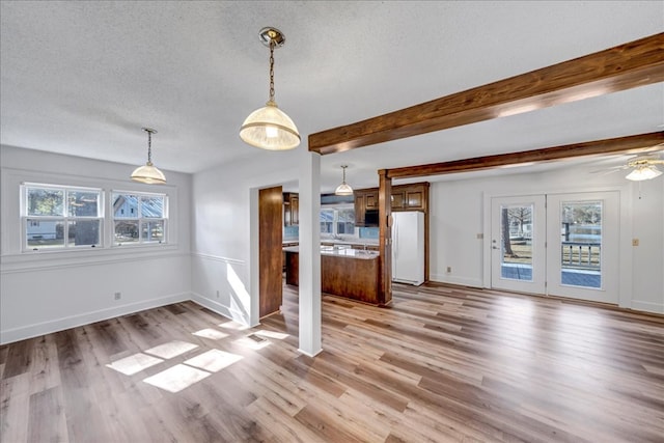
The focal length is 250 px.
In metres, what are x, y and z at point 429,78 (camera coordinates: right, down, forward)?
(0.67, -0.99, 1.72)

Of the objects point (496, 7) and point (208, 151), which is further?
point (208, 151)

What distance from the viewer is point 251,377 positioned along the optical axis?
245cm

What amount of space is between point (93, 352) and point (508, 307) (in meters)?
5.97

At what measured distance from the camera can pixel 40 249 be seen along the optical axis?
3.43m

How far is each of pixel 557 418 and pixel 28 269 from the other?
6015 millimetres

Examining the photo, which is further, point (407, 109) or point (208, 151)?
point (208, 151)

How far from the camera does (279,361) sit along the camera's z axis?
2711 millimetres

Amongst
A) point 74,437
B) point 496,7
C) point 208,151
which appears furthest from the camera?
point 208,151

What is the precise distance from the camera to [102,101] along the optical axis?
79.0 inches

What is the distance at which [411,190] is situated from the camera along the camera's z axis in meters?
6.15

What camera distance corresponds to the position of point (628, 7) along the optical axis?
3.77 ft

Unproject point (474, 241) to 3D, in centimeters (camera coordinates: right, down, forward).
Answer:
(323, 45, 566)

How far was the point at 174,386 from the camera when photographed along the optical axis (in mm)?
2318

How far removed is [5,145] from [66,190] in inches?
29.9

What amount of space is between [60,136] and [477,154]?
17.4ft

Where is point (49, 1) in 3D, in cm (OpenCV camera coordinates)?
(-124, -96, 109)

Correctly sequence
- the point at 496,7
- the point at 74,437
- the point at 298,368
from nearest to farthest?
1. the point at 496,7
2. the point at 74,437
3. the point at 298,368

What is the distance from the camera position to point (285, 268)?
21.2 ft

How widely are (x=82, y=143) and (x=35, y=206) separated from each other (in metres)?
1.33

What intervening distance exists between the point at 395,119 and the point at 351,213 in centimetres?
581

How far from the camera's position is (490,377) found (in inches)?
95.5
